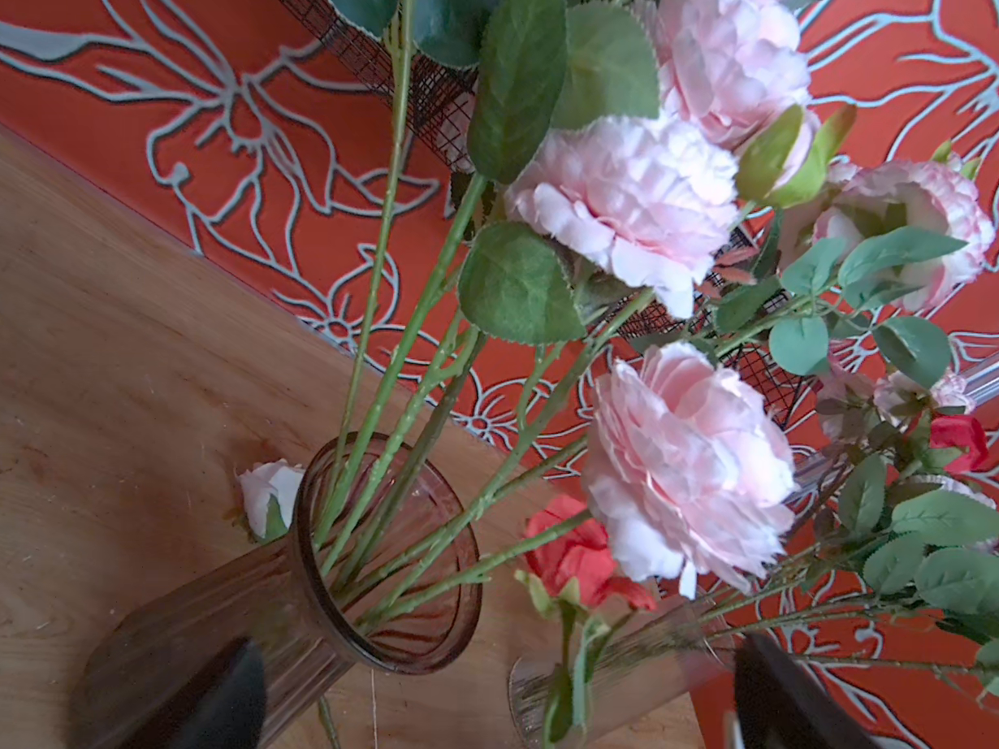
tool tip to the vase near 269,600, distance please
Give it in cm. Digits only.
Answer: 17.3
